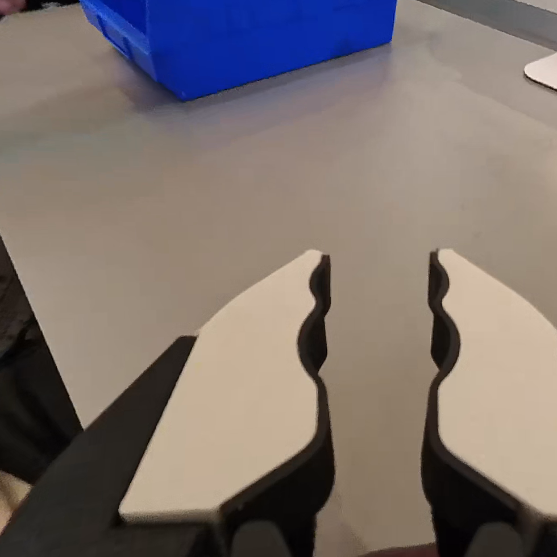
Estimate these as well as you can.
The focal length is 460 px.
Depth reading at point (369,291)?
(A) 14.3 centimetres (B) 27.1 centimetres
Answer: (B) 27.1 centimetres
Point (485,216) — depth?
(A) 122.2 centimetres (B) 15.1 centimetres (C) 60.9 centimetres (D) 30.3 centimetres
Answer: (D) 30.3 centimetres
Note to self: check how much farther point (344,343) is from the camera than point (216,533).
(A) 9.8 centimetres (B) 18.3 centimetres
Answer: (B) 18.3 centimetres
